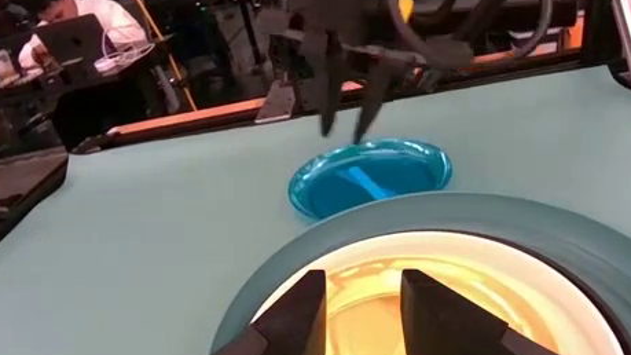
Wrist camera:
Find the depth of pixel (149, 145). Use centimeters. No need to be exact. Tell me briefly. Relative to the camera, pixel (149, 145) sits at a depth of 68cm.
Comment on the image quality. The image is somewhat soft, and the dark gripper near the top is blurred.
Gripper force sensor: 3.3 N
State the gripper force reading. The gripper force reading is 3.3 N.
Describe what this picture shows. A gripper's dark fingers are over a glowing yellow-orange dish on a pale green table, with a blue dish beyond it, a second dark gripper above, and a person at a laptop in the background.
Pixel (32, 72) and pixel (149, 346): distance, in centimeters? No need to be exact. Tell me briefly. Going straight from pixel (32, 72) to pixel (149, 346) covers 219cm.
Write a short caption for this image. A robot's wrist view of round dishes on a pale table.
